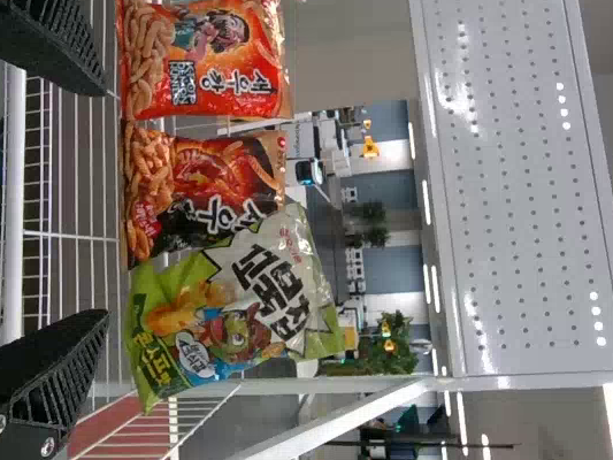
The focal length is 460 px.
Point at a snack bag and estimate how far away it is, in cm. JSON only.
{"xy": [246, 301], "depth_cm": 46.4}
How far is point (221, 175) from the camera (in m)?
0.499
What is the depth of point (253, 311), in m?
0.464
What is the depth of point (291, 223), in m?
0.505
